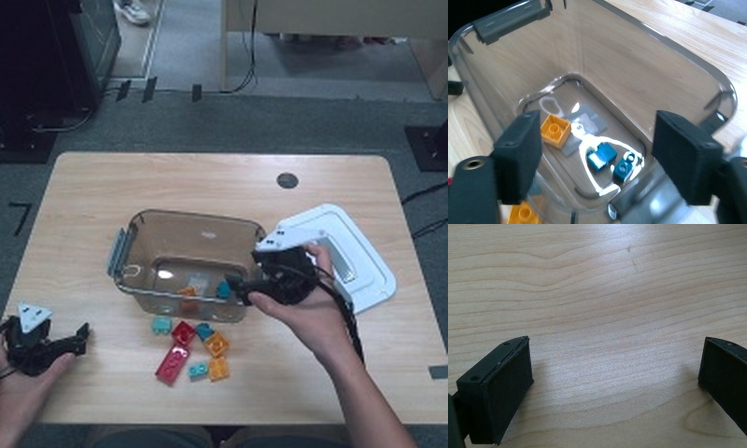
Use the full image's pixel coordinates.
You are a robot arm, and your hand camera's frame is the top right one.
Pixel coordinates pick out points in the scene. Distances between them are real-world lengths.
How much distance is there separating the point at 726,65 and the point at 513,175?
1.215 feet

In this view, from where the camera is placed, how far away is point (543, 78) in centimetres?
32.1

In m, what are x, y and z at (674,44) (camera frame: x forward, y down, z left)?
(0.181, -0.059, -0.066)

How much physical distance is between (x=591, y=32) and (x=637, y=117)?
0.421ft

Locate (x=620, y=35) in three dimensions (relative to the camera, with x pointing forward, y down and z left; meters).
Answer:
(0.221, -0.083, -0.024)

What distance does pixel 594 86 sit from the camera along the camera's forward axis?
0.32 m

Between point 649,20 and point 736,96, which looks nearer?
point 736,96

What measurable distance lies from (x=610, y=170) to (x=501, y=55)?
0.20 meters

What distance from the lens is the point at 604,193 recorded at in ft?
0.77

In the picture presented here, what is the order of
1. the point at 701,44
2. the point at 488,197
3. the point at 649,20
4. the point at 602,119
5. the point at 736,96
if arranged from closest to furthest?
the point at 488,197 → the point at 736,96 → the point at 602,119 → the point at 701,44 → the point at 649,20

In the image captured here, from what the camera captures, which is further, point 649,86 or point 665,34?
point 665,34

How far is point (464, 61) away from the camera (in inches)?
6.89

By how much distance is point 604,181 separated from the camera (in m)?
0.24

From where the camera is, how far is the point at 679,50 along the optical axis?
0.18 meters

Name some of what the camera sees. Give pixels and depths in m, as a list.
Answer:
- orange brick (555,130): 0.258 m

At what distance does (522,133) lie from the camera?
7.6 cm

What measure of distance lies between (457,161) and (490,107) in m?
0.17

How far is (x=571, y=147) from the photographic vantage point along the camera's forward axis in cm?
26.4
